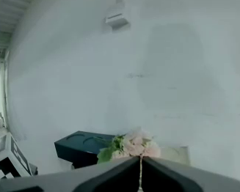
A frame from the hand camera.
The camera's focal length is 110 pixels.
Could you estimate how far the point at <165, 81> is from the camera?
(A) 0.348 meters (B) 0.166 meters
A
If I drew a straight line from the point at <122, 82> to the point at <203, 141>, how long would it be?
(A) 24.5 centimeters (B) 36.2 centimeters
B
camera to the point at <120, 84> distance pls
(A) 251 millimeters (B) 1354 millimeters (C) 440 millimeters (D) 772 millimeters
C
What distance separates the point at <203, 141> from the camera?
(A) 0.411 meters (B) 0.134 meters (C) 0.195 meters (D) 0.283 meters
D
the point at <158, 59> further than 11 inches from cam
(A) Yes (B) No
A
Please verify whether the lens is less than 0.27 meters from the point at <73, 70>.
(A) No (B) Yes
A
